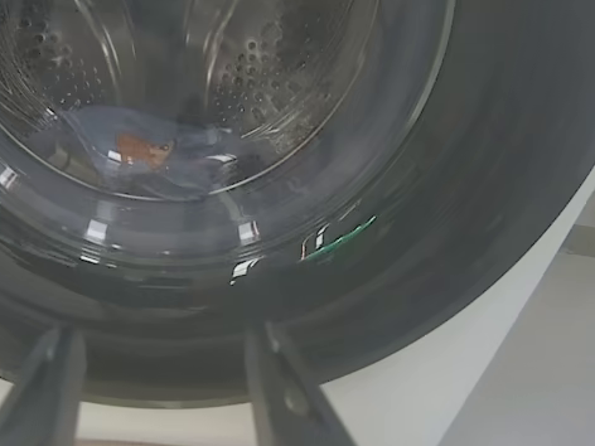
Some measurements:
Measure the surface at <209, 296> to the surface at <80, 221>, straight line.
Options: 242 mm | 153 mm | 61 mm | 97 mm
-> 97 mm
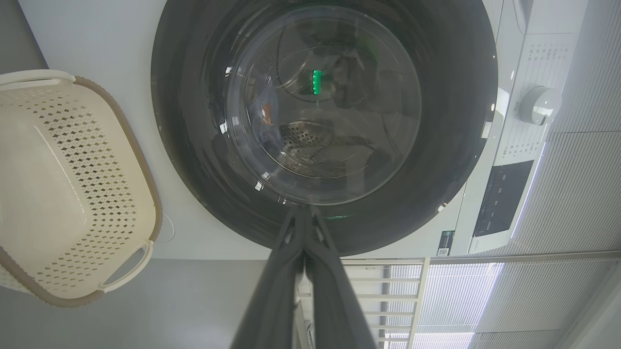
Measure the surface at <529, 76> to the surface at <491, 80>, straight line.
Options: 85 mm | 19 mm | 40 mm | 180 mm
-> 85 mm
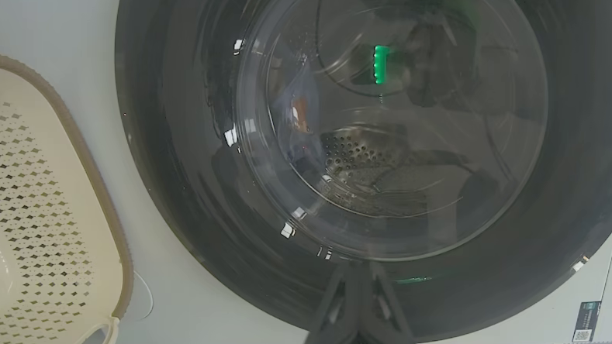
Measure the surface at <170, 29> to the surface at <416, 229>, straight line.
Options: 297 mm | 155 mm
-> 297 mm
